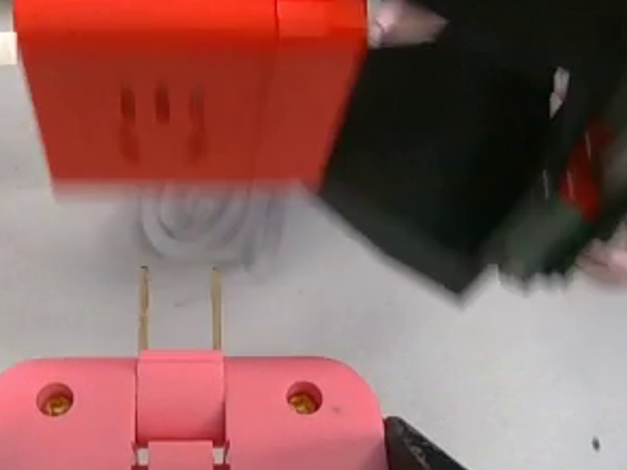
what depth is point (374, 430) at roughly 13.0 cm
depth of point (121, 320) roughly 29.3 cm
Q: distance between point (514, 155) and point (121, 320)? roughly 15.3 cm
